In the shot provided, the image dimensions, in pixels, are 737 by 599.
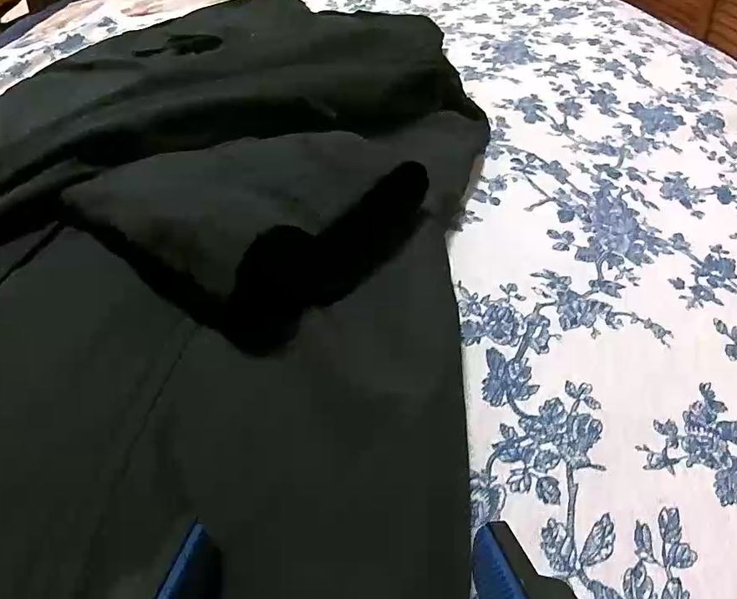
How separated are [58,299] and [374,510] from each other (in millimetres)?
143

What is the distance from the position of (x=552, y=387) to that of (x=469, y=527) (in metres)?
0.06

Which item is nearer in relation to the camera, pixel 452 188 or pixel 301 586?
pixel 301 586

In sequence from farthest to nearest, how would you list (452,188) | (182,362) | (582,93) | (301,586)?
(582,93), (452,188), (182,362), (301,586)

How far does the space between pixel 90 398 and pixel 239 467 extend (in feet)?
0.18

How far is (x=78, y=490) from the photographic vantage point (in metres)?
0.12

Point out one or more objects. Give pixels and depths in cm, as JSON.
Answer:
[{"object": "coat", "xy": [195, 366], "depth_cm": 15.8}]

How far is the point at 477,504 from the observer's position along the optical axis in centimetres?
12.8

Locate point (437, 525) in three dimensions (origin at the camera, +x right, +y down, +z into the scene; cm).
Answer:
(1.7, 5.4, 12.0)

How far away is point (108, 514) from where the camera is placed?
0.12 meters

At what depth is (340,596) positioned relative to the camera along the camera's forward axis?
0.350ft

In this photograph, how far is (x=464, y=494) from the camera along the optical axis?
127 millimetres

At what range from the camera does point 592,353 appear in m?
0.17

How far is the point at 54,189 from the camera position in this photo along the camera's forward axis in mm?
209

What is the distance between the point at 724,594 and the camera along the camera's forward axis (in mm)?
104

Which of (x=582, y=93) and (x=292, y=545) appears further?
(x=582, y=93)

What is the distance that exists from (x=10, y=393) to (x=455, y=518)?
5.75 inches

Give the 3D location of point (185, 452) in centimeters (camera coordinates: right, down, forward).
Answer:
(-5.1, 4.1, 13.5)
